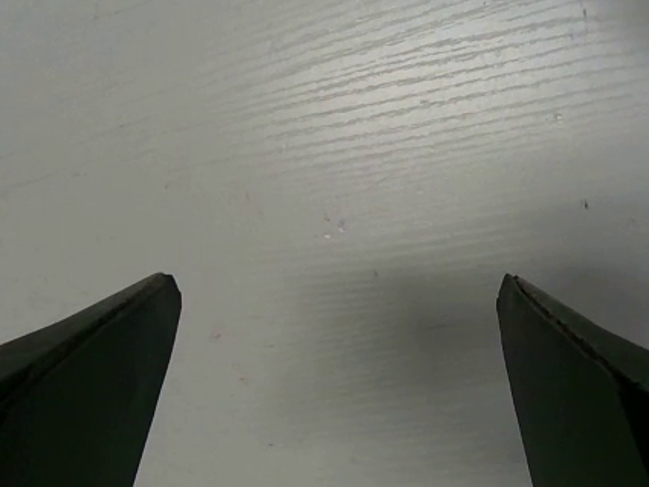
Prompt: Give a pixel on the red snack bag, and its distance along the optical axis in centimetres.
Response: not in the image

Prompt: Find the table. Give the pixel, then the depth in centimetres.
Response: (376, 80), 22.2 cm

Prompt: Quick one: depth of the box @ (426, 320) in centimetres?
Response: no box in view

